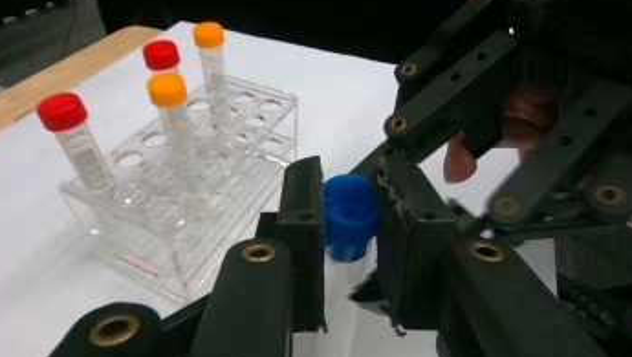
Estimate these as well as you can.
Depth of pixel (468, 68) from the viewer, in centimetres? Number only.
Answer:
13.5
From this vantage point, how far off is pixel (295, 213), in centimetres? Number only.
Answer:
7.7
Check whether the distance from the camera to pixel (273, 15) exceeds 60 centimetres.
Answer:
Yes
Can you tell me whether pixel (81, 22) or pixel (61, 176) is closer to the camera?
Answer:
pixel (61, 176)
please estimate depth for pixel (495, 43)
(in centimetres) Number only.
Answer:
13.3
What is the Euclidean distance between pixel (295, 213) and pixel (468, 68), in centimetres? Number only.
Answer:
9.2
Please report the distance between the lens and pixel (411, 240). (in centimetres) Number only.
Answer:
7.3
